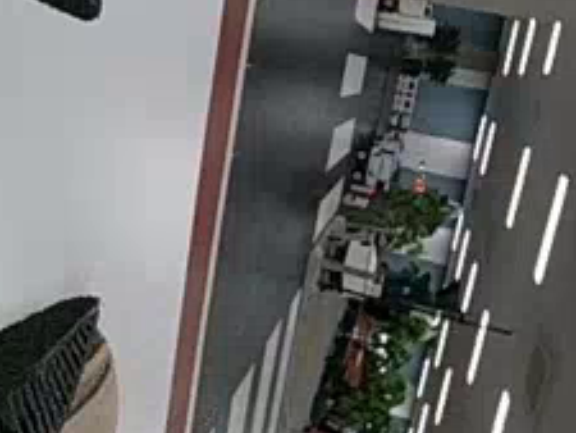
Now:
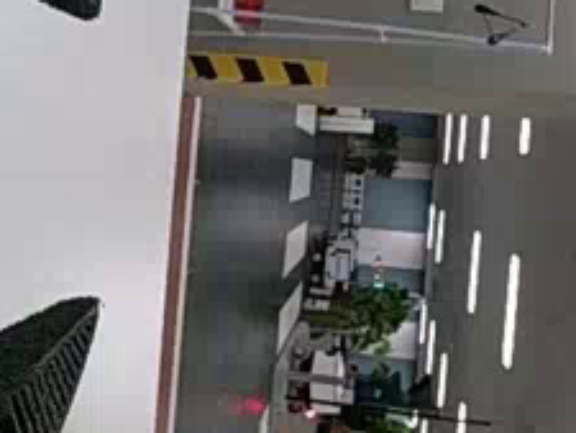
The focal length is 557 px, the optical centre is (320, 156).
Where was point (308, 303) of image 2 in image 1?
[347, 198]
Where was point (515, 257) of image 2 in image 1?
[564, 177]
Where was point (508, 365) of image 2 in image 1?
[539, 281]
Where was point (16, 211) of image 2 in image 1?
[11, 29]
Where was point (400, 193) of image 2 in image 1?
[453, 101]
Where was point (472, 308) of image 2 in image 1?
[510, 223]
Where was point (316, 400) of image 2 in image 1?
[346, 290]
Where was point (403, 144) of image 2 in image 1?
[462, 50]
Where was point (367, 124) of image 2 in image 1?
[428, 25]
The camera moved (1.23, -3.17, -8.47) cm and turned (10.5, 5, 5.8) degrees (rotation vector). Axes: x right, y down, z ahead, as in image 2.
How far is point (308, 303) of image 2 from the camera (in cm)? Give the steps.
In image 1: (347, 198)
Lens distortion: small
With the camera's turn undone = (347, 198) rotated by (-10.5, -5, -5.8) degrees = (308, 303)
Disparity in x = 308 - 308 = 0 px, too small to triangulate
Estimated depth ≈ 901.3 cm
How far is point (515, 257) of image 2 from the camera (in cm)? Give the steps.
In image 1: (564, 177)
Lens distortion: small
With the camera's turn undone = (564, 177) rotated by (-10.5, -5, -5.8) degrees = (518, 256)
Disparity in x = 518 - 515 = 3 px, too small to triangulate
Estimated depth ≈ 630.4 cm
